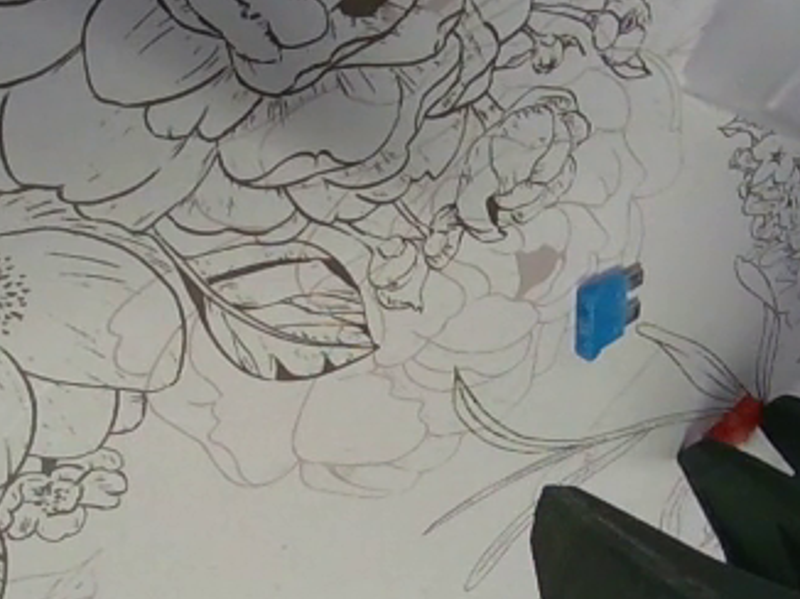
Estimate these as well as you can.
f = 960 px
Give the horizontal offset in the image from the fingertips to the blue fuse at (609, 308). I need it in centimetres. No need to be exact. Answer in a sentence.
The lateral shift required before the jaws line up with the blue fuse at (609, 308) is 9 cm to the right.
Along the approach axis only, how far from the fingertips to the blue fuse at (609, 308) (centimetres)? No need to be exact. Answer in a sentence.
For the fingertips to be even with the blue fuse at (609, 308), the arm must advance 7 cm.
